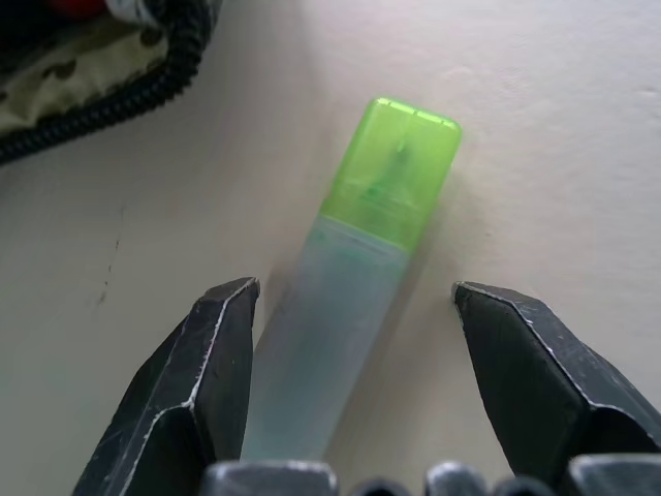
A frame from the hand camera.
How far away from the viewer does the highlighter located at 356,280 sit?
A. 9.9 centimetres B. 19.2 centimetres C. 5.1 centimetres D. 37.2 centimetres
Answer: A. 9.9 centimetres
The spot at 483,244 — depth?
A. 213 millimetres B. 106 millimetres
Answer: B. 106 millimetres
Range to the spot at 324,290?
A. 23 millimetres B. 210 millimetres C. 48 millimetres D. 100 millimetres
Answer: D. 100 millimetres
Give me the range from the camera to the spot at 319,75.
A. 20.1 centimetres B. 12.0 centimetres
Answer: B. 12.0 centimetres
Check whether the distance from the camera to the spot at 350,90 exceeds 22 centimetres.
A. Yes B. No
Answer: B. No
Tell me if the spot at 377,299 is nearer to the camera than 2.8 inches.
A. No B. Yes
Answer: A. No
